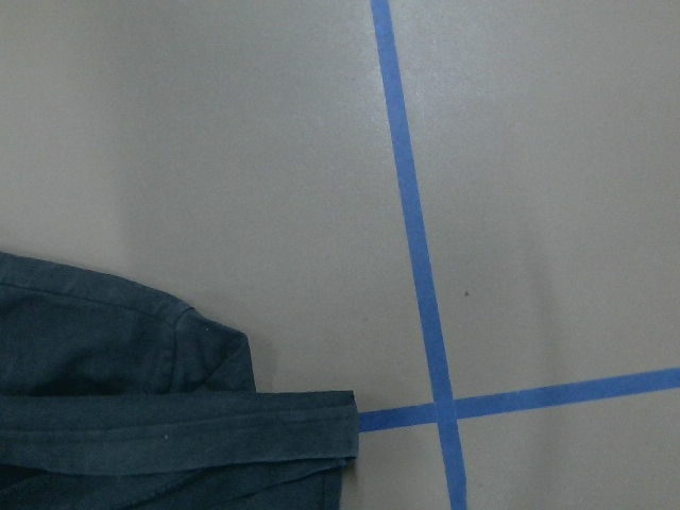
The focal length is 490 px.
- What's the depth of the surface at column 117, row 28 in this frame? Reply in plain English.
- The distance between the lens and the surface at column 117, row 28 is 286 mm.
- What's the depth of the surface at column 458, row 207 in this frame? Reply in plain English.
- The distance between the lens and the surface at column 458, row 207 is 262 mm.
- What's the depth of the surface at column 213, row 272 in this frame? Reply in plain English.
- The distance between the lens and the surface at column 213, row 272 is 267 mm.
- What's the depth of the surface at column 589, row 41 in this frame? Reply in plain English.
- The distance between the lens and the surface at column 589, row 41 is 267 mm.
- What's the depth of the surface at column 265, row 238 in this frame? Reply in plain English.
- The distance between the lens and the surface at column 265, row 238 is 267 mm.
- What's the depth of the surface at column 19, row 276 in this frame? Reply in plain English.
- The distance between the lens and the surface at column 19, row 276 is 269 mm.
